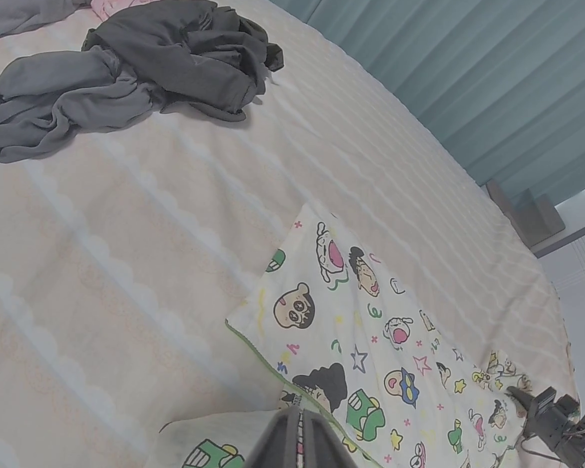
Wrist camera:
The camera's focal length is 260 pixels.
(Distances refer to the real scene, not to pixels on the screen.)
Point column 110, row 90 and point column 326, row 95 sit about 481 mm from each other.
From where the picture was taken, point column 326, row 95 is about 586 mm away.
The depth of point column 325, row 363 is 209 mm.
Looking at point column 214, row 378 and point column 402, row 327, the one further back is point column 402, row 327.
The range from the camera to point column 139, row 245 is 201 mm.
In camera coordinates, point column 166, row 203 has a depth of 235 mm.
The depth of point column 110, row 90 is 221 mm.
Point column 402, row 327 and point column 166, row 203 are 300 mm apart.
